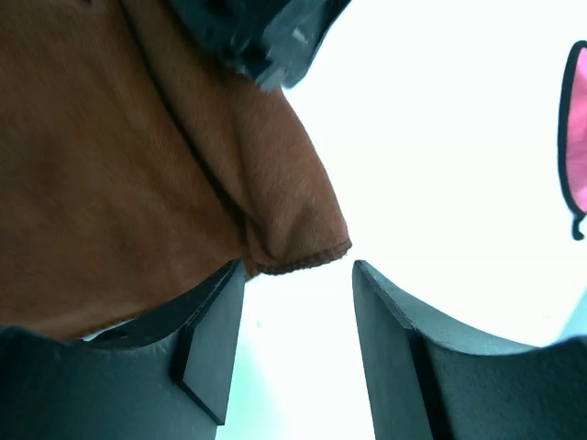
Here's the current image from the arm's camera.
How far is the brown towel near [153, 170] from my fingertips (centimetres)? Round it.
It's 9 centimetres.
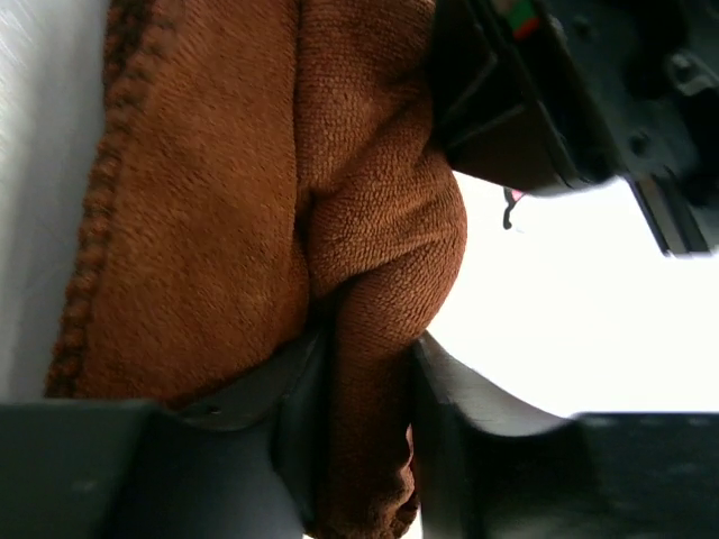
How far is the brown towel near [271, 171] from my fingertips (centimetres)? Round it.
It's 7 centimetres.
